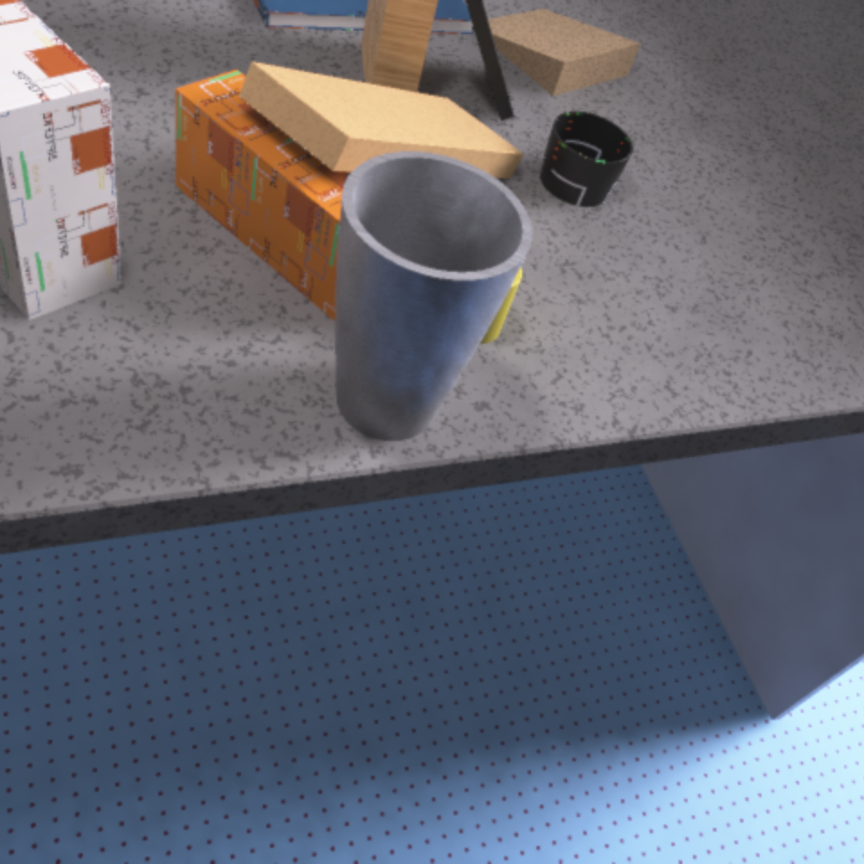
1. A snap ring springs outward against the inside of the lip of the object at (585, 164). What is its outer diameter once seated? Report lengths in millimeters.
54
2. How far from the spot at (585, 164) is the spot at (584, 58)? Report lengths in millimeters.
150
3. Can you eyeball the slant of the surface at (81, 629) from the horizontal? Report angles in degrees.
0
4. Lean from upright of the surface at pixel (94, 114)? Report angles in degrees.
0
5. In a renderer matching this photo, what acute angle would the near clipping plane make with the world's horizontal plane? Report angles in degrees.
40
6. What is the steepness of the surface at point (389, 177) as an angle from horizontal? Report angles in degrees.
87
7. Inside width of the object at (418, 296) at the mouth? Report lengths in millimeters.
71
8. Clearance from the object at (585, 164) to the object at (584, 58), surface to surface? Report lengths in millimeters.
80
